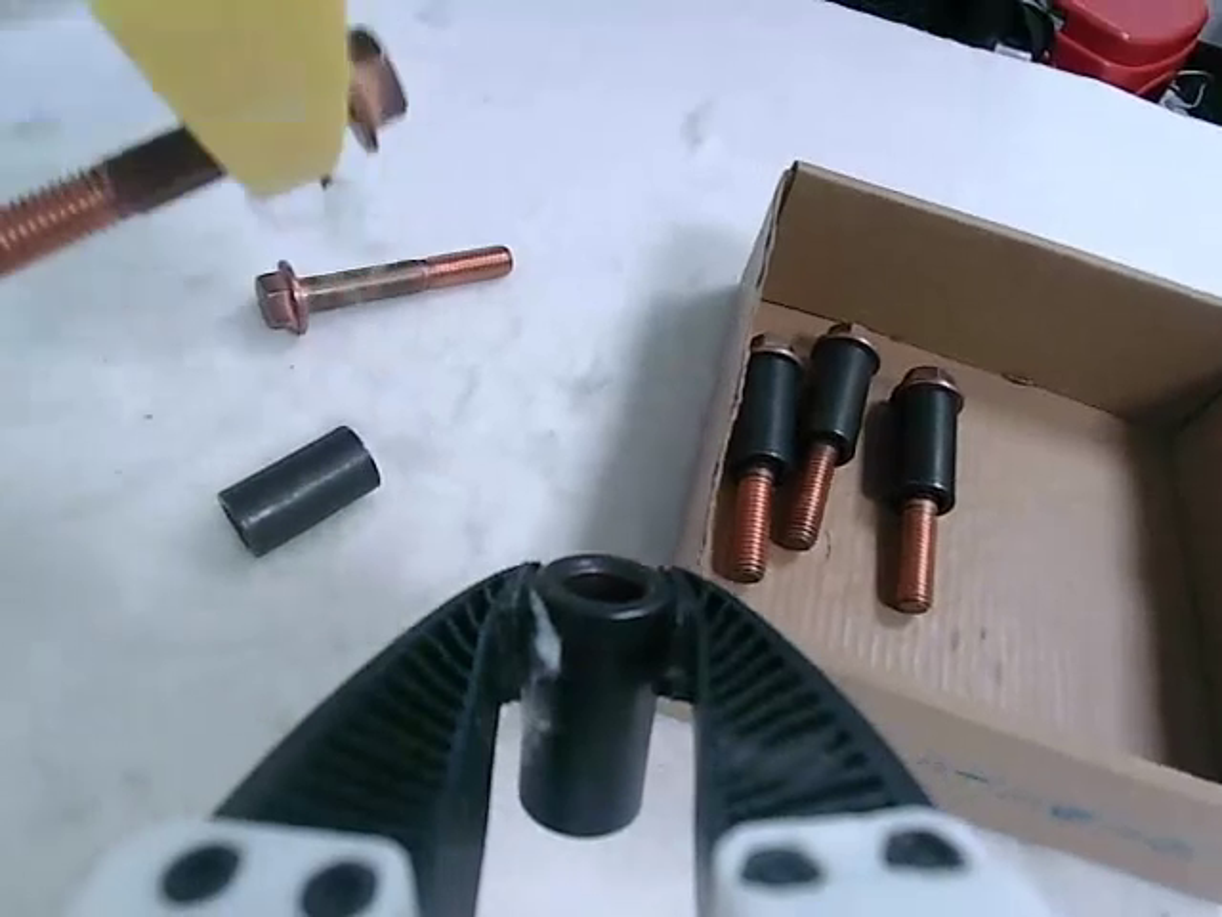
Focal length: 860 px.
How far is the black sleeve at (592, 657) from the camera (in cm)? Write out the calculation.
True span ≈ 4.1 cm
Endpoints: (548, 828), (618, 558)
Span in pixels = √((618 − 548)² + (828 − 558)²) = 279 px
Depth = focal length × true span / span in pixels = 860 × 4.1 / 279 = 12.6 cm
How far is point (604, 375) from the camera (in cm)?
25.2
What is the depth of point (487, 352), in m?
0.25
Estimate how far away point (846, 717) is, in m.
0.09
